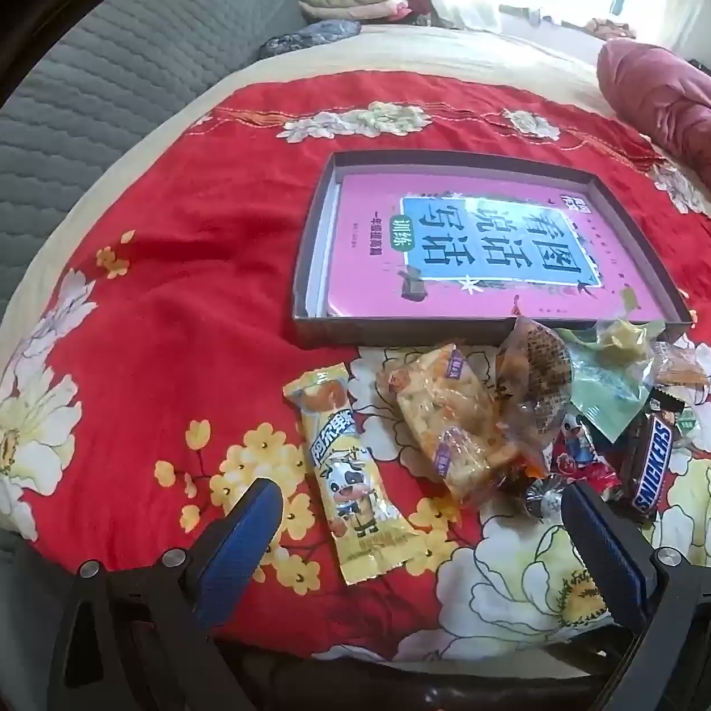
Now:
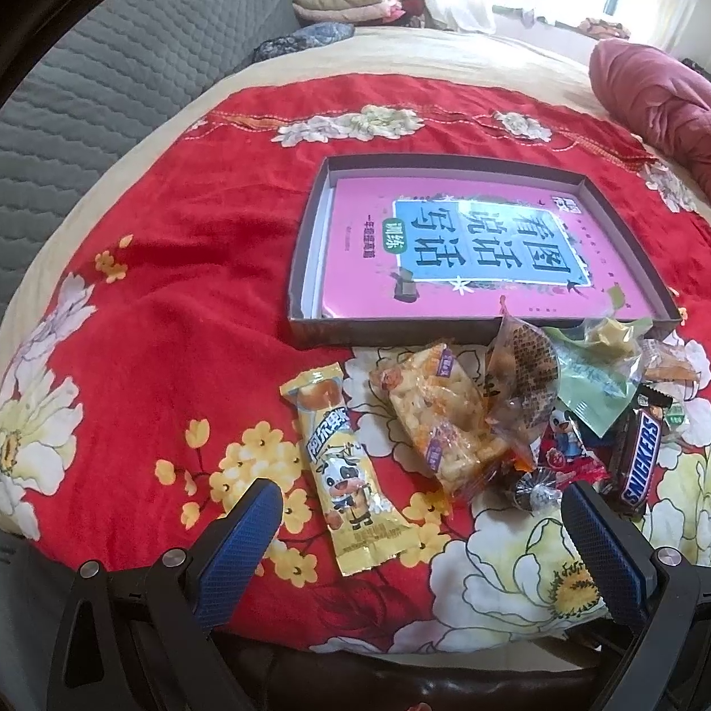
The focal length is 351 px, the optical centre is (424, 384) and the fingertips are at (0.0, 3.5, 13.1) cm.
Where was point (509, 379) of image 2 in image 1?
[522, 382]
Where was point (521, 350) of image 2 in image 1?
[535, 352]
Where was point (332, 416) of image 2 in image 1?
[337, 418]
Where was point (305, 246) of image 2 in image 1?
[310, 243]
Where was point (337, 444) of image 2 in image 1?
[342, 448]
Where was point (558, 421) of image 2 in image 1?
[569, 426]
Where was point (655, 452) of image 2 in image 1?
[667, 457]
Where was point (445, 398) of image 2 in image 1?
[454, 401]
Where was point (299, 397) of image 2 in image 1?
[302, 398]
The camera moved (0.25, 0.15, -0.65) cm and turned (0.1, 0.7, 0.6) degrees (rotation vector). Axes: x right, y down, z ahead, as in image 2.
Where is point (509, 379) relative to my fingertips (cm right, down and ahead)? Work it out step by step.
In image 1: (522, 382)
Lens distortion: small
With the camera's turn undone = (522, 382) rotated by (-0.1, -0.7, -0.6) degrees = (517, 382)
Parallax in x = 517 - 509 = 8 px, too small to triangulate
Estimated depth: about 16.0 cm
Right of the camera = (x - centre x) * depth / focal length = (509 - 424) * 16.0 / 351 = 3.9 cm
Down from the camera = (y - centre y) * depth / focal length = (379 - 384) * 16.0 / 351 = -0.2 cm
From the fingertips = (right, down, depth) - fingertips = (3.9, -0.2, 16.0) - (0.0, 3.5, 13.1) = (3.9, -3.7, 2.9) cm
Between the fingers? no
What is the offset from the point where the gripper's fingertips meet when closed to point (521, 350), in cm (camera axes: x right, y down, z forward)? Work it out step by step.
In image 1: (535, 352)
Lens distortion: small
With the camera's turn undone = (535, 352) rotated by (-0.1, -0.7, -0.6) degrees = (530, 352)
Parallax in x = 530 - 521 = 9 px, too small to triangulate
Estimated depth: about 16.2 cm
Right of the camera = (x - centre x) * depth / focal length = (521 - 424) * 16.2 / 351 = 4.5 cm
Down from the camera = (y - centre y) * depth / focal length = (350 - 384) * 16.2 / 351 = -1.6 cm
From the fingertips = (right, down, depth) - fingertips = (4.5, -1.6, 16.2) - (0.0, 3.5, 13.1) = (4.5, -5.1, 3.1) cm
Between the fingers? no
